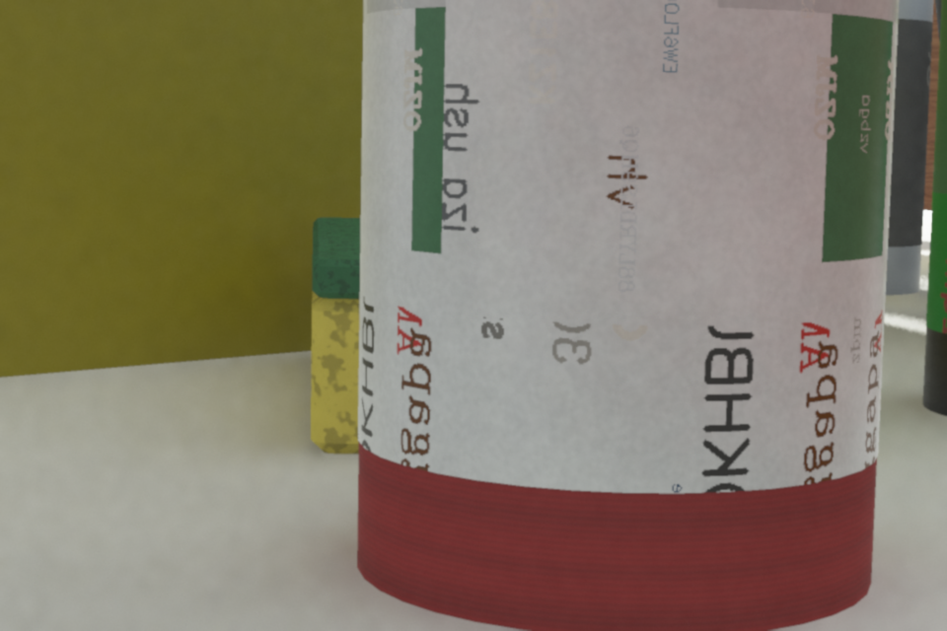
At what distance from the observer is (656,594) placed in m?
0.179

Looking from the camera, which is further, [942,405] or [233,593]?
[942,405]

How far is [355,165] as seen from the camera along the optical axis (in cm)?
39.6

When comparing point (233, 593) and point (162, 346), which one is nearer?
point (233, 593)

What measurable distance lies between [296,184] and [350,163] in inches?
0.61

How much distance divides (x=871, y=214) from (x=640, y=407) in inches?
1.36

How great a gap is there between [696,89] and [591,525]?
0.147 ft

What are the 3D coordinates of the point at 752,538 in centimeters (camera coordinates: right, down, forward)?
(2.9, 2.3, 18.1)

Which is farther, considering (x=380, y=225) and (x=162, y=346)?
(x=162, y=346)

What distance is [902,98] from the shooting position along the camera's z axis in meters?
0.544

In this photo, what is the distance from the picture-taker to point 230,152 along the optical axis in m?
0.375

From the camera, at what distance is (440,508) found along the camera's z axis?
0.609 ft

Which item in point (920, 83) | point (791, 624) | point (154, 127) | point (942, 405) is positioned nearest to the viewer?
point (791, 624)

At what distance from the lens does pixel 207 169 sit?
0.371 metres

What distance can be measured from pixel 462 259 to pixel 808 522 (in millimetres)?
45

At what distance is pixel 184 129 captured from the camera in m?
0.367

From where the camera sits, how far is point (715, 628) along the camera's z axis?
0.181 metres

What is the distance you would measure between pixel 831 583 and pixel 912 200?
382mm

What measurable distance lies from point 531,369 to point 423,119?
29 mm

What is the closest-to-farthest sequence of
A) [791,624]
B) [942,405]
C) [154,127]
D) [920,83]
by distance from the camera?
[791,624] → [942,405] → [154,127] → [920,83]

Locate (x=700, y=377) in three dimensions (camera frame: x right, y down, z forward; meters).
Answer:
(0.023, 0.006, 0.177)

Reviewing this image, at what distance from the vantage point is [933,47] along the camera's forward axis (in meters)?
5.523

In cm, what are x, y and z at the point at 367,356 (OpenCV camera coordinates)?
(-1.2, 0.5, 19.7)
